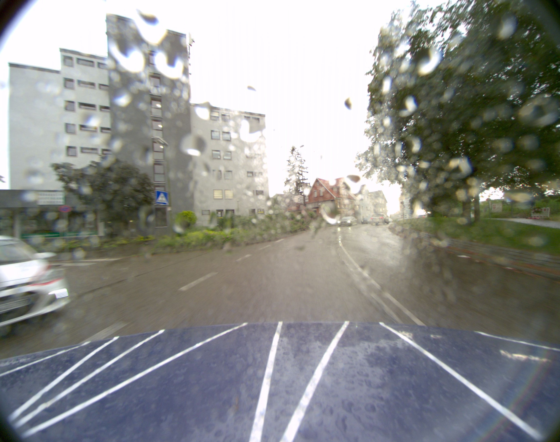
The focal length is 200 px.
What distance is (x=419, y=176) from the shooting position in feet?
53.2

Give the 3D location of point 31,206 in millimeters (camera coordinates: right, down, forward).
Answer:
(-20301, -1330, 15971)

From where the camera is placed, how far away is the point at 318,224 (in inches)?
1012

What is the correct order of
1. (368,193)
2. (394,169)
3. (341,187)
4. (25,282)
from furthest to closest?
1. (368,193)
2. (341,187)
3. (394,169)
4. (25,282)

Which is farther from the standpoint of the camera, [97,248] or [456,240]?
[97,248]

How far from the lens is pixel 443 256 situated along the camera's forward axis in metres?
7.81

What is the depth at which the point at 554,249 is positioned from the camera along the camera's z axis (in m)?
5.55

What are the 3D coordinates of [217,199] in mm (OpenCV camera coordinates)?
(-8742, -3232, 26869)

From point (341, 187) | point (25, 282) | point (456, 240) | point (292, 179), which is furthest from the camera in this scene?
point (292, 179)

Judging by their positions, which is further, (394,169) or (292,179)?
(292,179)

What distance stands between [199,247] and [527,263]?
12.6 metres

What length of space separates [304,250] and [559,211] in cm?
2848

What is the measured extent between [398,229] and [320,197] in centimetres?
2840

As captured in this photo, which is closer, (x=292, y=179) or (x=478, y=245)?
(x=478, y=245)

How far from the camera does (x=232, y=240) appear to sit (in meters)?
11.9

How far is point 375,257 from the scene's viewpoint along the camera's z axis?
26.0 feet

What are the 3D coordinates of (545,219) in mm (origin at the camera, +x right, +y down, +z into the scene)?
(24912, -313, 18498)

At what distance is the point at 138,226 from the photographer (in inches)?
911

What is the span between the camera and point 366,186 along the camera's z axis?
52980 millimetres

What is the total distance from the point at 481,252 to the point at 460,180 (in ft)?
26.2

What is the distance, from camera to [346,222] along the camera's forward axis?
2881cm

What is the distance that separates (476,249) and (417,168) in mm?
12745

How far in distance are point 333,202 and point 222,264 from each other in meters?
36.6
